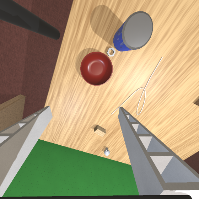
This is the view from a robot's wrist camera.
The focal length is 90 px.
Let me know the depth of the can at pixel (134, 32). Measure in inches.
7.2 in

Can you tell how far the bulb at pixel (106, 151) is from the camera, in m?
0.524 m

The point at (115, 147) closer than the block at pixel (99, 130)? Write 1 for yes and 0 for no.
0

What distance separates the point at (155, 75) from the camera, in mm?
346 mm

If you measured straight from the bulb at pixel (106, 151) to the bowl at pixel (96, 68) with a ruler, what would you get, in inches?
18.9 in

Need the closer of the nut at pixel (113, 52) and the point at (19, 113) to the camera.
the nut at pixel (113, 52)

